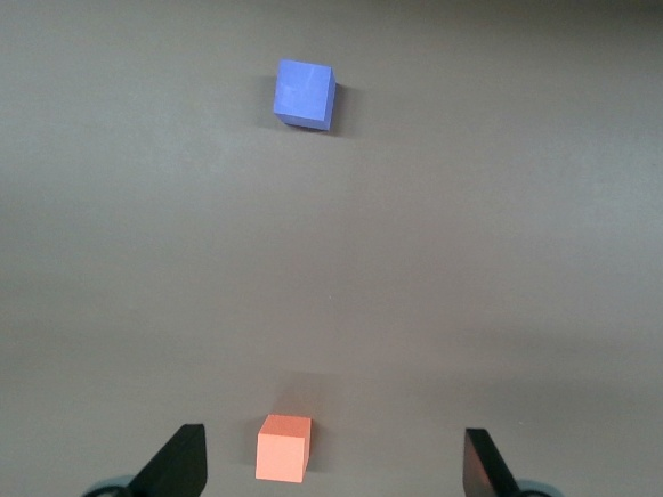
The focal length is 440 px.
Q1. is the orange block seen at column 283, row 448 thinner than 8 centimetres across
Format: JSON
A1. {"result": true}

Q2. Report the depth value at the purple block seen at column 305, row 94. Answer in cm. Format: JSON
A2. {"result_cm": 50}

